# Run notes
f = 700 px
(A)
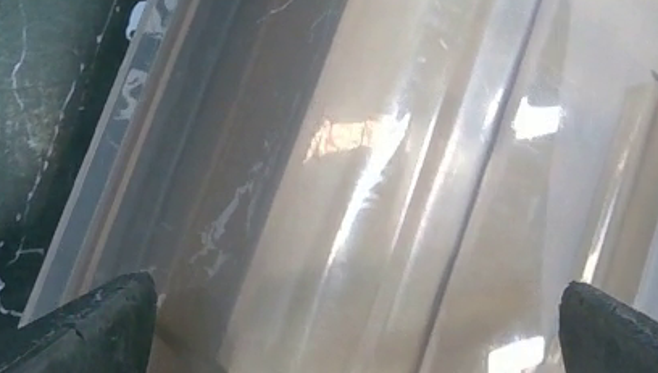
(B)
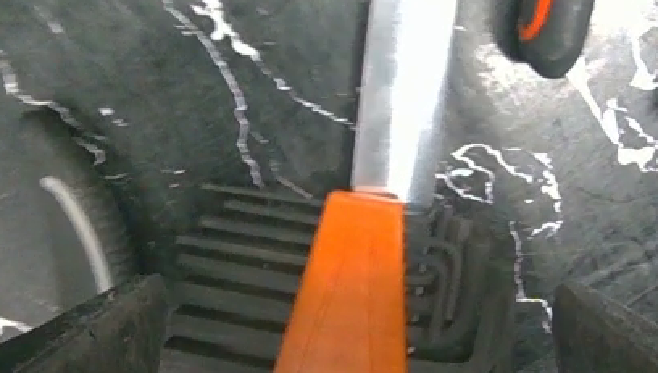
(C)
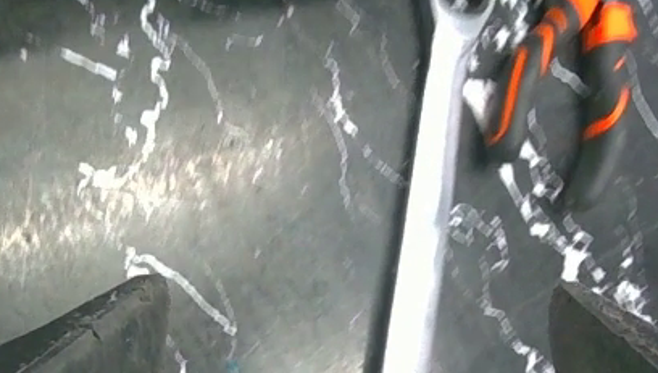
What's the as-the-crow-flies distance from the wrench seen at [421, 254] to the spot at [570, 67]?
It comes to 0.120 m.

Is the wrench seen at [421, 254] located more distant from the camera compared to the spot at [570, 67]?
No.

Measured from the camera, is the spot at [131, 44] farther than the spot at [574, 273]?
No.

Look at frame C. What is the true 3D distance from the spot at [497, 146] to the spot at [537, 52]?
It comes to 0.043 m.

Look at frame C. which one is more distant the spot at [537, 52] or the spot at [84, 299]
The spot at [537, 52] is more distant.

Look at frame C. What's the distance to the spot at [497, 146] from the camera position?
0.264 m or so.

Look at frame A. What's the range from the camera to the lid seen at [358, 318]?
The camera is 0.133 m from the lid seen at [358, 318].

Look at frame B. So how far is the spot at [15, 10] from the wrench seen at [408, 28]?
About 0.077 m, straight-line.

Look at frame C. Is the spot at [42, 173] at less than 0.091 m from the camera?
No.

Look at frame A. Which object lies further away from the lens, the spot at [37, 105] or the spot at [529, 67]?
It would be the spot at [37, 105].

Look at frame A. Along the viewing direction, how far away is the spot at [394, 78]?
It's about 0.136 m away.

